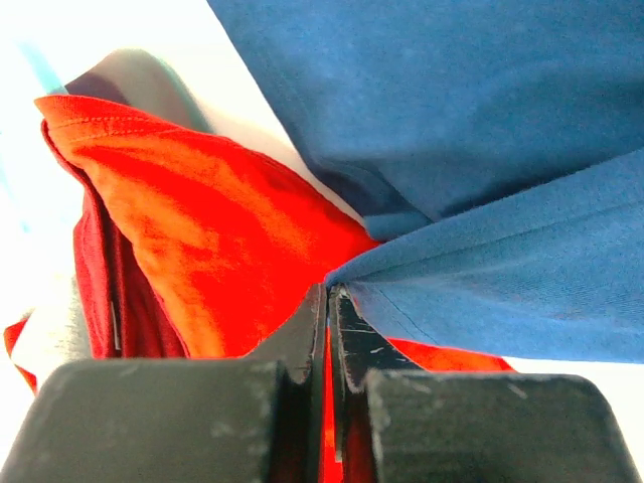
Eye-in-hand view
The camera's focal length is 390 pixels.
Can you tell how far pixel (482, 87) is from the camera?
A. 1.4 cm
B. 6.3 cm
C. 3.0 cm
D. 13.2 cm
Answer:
D
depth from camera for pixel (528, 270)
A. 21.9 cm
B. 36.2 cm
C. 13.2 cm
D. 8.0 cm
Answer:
C
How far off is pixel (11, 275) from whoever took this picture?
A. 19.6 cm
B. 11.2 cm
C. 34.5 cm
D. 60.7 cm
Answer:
C
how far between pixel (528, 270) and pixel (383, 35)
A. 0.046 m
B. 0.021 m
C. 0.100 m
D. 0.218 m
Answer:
C
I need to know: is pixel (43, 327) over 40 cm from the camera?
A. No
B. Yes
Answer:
A
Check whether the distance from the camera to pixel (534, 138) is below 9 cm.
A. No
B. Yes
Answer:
A
